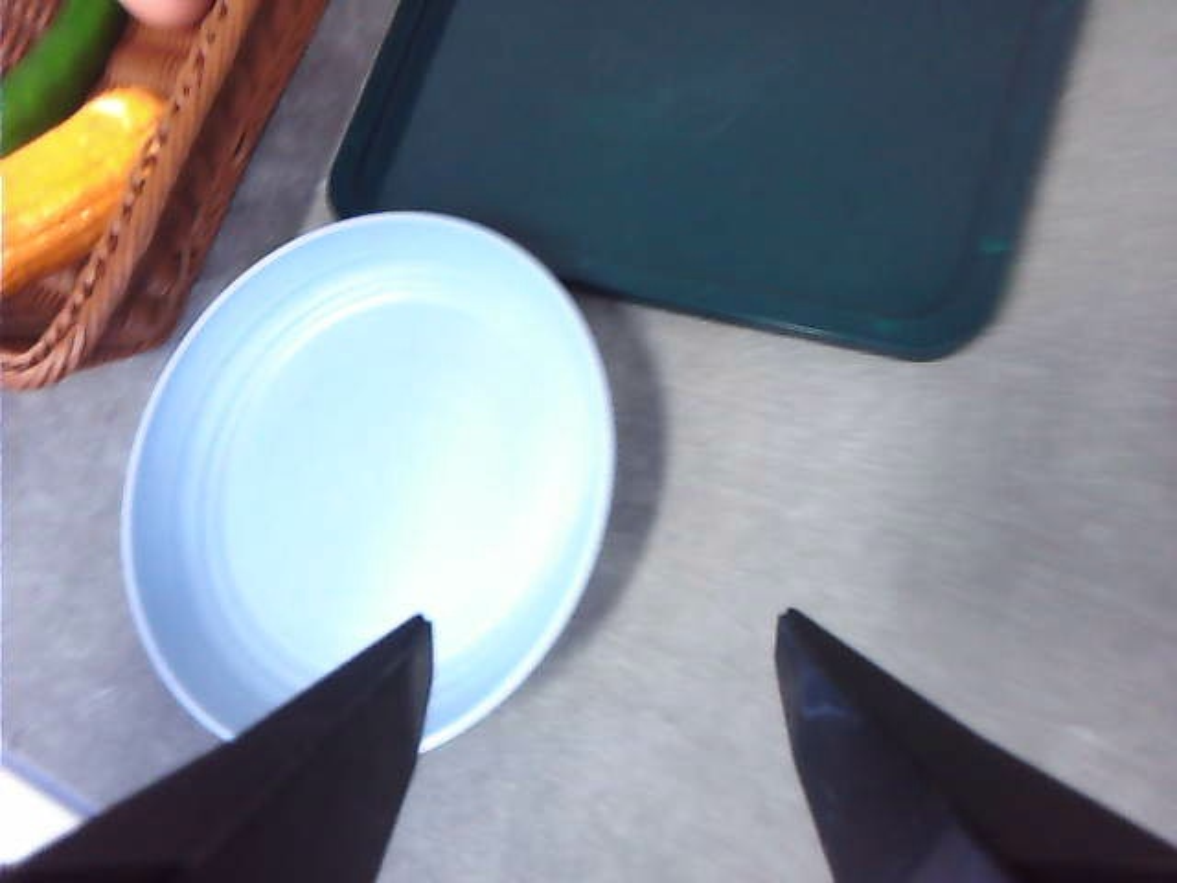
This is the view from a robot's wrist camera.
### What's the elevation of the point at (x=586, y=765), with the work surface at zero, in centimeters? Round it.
Its height is 0 cm.

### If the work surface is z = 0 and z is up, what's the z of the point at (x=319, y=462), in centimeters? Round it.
Its height is 0 cm.

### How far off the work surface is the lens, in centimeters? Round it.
The camera is at 27 cm.

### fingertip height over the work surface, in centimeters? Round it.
The tips are 15 cm up.

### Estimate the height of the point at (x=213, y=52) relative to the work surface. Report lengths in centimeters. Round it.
Its height is 7 cm.

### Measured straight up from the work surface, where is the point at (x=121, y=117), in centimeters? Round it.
Its height is 5 cm.

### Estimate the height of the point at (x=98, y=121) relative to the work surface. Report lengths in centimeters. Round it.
Its height is 5 cm.

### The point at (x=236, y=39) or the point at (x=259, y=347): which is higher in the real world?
It's the point at (x=236, y=39).

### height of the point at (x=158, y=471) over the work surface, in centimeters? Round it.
It's 3 cm up.

